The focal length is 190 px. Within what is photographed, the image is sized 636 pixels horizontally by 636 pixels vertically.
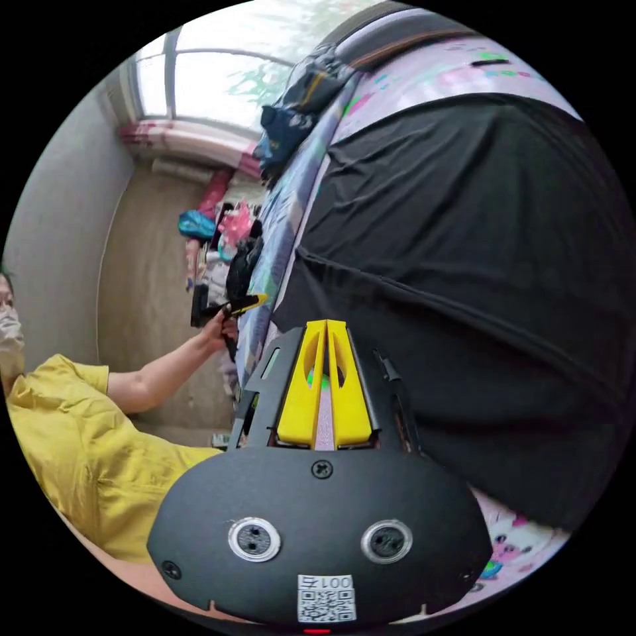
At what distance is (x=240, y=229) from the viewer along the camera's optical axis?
1.134 meters

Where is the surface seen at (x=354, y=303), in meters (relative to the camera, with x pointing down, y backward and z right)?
(-0.032, -0.281, 0.051)

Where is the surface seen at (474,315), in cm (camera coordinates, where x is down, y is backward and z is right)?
(-0.8, -13.7, 14.2)

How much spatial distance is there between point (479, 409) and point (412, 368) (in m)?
0.082

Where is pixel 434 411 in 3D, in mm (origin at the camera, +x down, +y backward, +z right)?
(86, -152, 111)

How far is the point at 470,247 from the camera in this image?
14.7 cm

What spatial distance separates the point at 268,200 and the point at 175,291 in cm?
202.7

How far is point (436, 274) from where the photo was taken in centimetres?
18.0

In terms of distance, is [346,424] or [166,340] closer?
[346,424]

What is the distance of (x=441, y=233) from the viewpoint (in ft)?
0.577

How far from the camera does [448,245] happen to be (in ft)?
0.555

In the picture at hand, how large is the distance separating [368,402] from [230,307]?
454mm

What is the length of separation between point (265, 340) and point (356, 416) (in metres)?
0.591

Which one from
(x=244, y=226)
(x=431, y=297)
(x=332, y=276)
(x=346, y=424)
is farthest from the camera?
(x=244, y=226)

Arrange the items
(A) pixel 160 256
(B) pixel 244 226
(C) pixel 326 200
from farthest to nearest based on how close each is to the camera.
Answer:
(A) pixel 160 256 → (B) pixel 244 226 → (C) pixel 326 200

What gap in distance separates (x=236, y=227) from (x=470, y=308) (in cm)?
142.2

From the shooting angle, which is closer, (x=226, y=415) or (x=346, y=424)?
(x=346, y=424)

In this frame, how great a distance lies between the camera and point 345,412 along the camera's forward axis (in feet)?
0.218

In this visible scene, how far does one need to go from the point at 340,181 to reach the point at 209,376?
2.986m

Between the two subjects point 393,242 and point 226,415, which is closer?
point 393,242

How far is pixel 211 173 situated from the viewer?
69.50 inches

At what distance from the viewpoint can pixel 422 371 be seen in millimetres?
173

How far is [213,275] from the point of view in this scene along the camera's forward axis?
1454 millimetres
